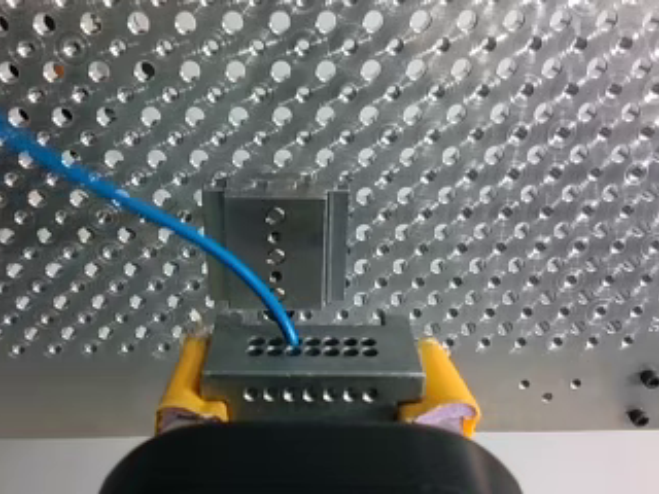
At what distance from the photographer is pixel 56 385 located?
351mm

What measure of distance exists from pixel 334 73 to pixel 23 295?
199mm

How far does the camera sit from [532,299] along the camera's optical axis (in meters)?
0.34

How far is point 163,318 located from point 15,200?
95 millimetres

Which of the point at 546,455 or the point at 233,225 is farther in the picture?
the point at 546,455

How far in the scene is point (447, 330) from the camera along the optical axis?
1.135 feet

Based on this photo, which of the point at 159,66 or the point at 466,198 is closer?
the point at 159,66

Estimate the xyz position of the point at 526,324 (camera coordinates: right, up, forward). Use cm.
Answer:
(10.9, -4.3, 34.7)

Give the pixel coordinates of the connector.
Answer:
(311, 363)

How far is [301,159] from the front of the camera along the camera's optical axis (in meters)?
0.30

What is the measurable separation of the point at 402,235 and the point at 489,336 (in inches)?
3.24

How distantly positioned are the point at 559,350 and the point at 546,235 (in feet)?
0.25

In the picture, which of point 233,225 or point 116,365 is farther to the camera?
point 116,365

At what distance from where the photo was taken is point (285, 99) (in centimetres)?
28.3

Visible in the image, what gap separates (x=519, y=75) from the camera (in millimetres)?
283

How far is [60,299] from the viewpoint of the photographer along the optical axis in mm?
329

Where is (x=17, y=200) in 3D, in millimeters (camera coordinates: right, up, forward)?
(-153, 23, 299)

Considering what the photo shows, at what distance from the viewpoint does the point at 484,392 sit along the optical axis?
0.37 m
